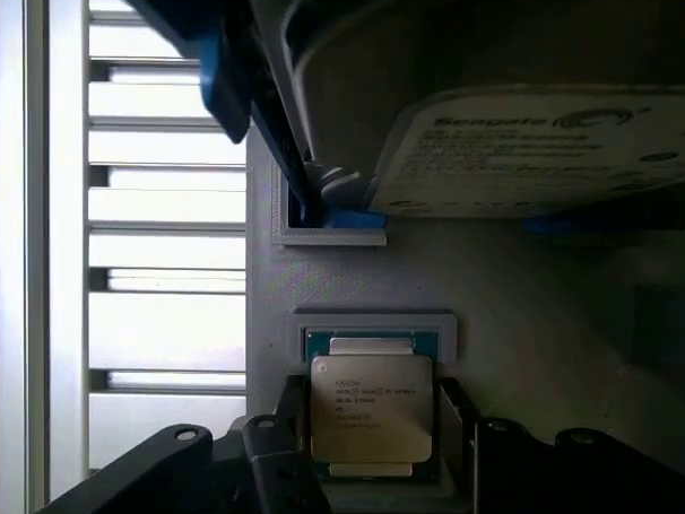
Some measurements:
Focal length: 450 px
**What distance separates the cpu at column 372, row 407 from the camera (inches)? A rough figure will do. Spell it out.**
six inches

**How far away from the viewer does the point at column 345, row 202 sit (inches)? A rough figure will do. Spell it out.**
five inches

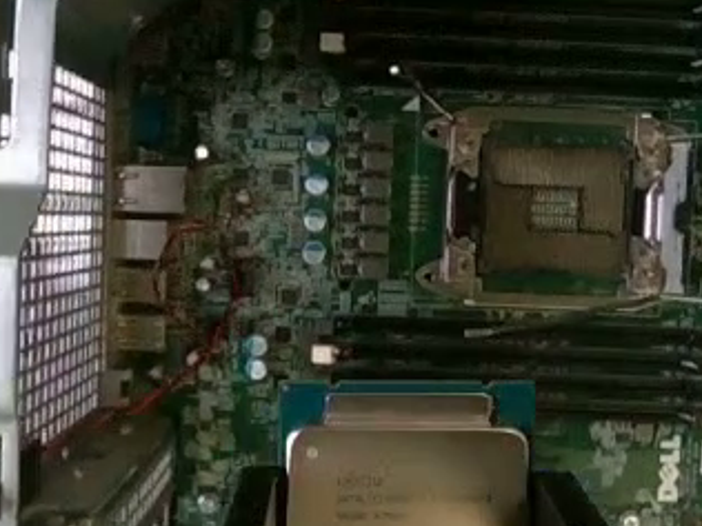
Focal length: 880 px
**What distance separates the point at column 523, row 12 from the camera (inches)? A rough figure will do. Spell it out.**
thirteen inches

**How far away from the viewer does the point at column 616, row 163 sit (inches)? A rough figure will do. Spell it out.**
thirteen inches

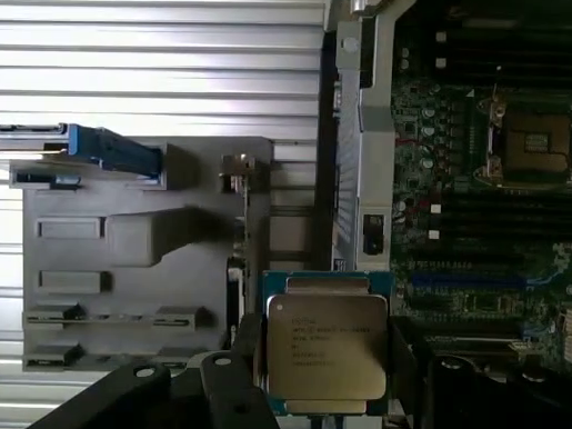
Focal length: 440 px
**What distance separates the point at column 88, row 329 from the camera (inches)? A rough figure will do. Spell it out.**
fifteen inches

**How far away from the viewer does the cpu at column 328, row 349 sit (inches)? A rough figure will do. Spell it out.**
five inches

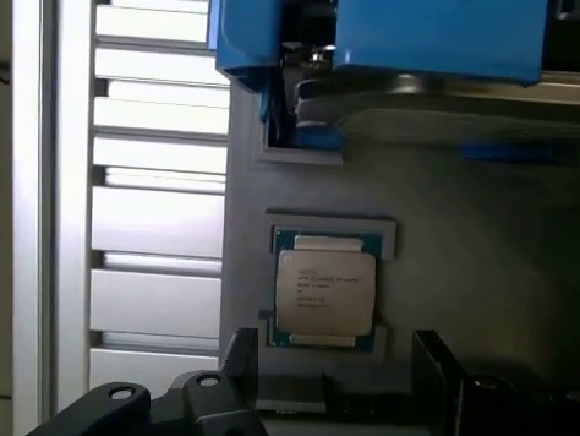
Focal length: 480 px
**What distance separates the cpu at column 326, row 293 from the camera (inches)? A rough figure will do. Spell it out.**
eight inches

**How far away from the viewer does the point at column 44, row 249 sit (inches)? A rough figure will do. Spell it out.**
nine inches

